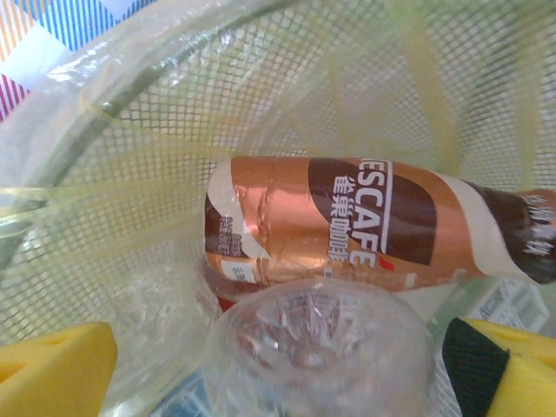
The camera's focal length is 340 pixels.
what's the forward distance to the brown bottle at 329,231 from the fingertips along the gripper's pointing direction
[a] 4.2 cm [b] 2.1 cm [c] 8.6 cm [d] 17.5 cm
[a]

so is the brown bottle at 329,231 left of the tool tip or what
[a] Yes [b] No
[b]

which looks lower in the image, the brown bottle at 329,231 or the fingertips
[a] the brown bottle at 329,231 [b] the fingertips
[b]

